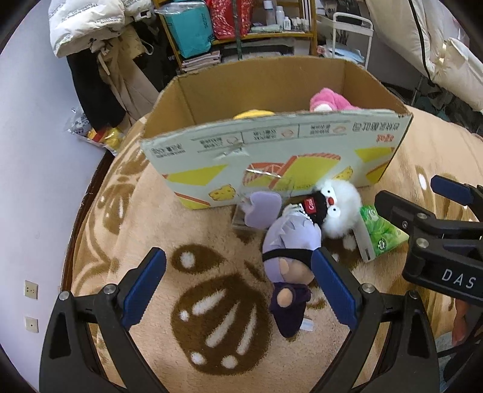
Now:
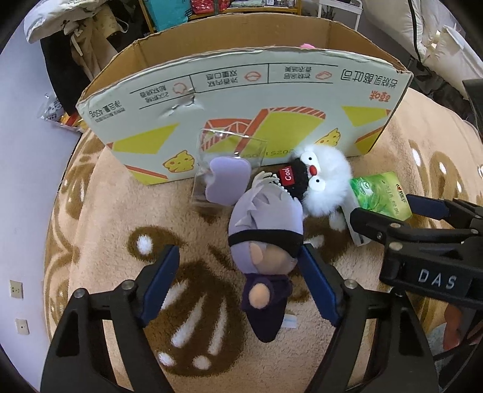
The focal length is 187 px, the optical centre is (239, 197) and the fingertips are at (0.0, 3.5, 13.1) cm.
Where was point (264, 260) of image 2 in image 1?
[289, 272]
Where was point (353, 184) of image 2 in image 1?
[362, 211]
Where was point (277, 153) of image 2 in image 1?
[302, 187]
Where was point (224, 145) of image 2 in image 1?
[261, 181]
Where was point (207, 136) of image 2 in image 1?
[249, 175]
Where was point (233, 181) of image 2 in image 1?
[267, 210]
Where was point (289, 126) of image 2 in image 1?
[312, 167]
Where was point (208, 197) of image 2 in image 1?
[247, 222]
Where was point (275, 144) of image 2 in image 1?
[301, 180]
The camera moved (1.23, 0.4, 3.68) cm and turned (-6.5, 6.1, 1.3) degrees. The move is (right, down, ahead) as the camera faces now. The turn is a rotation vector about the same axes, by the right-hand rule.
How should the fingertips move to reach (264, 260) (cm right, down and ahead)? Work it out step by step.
Match in image 1: (289, 272)
Lens distortion: too large to triangulate
Depth by eye: about 10.0 cm
Right of the camera: about 1.4 cm
Down from the camera: about 3.6 cm
Offset = (right, down, depth) - fingertips = (1.4, 3.6, 10.0) - (0.0, 3.5, 13.1) = (1.4, 0.1, -3.1) cm
Would closing now pinch that exact spot? maybe
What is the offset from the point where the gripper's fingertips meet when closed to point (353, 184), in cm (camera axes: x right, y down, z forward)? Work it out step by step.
Match in image 1: (362, 211)
Lens distortion: too large to triangulate
Depth by eye: about 12.8 cm
Right of the camera: about 9.1 cm
Down from the camera: about -1.0 cm
Offset = (right, down, depth) - fingertips = (9.1, -1.0, 12.8) - (0.0, 3.5, 13.1) = (9.1, -4.5, -0.3) cm
Would closing now pinch that exact spot? no
